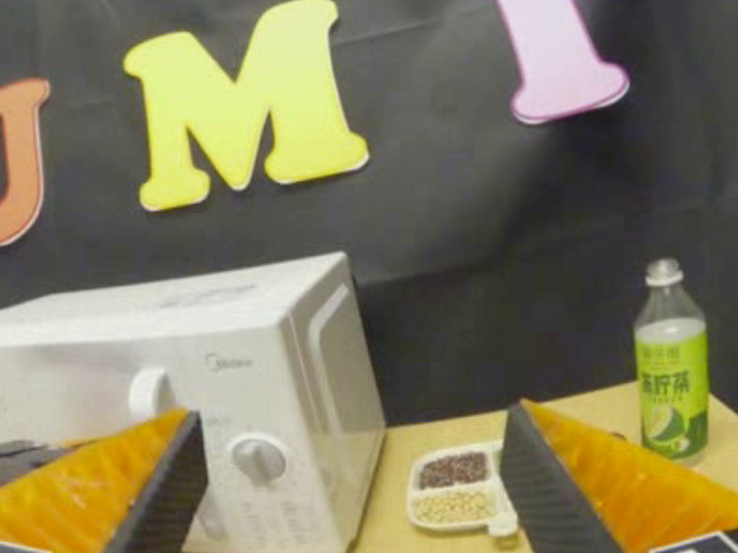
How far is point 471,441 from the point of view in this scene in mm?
649

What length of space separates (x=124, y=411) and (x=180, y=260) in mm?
490

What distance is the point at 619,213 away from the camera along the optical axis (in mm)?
765

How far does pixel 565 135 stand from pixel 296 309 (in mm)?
507

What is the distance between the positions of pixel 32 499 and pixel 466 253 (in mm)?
736

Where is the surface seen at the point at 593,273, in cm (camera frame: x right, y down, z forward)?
(30.5, 0.4, 78.3)

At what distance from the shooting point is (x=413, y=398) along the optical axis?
842mm

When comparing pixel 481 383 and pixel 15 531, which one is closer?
pixel 15 531

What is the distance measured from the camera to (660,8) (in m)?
0.706

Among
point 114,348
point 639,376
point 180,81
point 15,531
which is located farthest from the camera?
point 180,81

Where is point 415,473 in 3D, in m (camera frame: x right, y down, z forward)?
(0.048, 0.226, 0.574)

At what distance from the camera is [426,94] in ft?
2.599

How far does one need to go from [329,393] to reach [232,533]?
0.521ft

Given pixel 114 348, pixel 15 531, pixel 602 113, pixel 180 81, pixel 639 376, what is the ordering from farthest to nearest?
1. pixel 180 81
2. pixel 602 113
3. pixel 639 376
4. pixel 114 348
5. pixel 15 531

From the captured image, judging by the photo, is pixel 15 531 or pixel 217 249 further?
pixel 217 249

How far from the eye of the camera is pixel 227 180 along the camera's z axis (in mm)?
859

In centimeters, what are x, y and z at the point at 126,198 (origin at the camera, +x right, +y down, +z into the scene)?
(-38.2, -12.9, 88.4)

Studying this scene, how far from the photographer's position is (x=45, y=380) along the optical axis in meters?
0.434

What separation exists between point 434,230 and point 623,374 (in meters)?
0.359

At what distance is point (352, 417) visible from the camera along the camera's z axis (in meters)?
0.544

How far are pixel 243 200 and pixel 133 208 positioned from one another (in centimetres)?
18.8

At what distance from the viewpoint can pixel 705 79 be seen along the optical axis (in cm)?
71.0
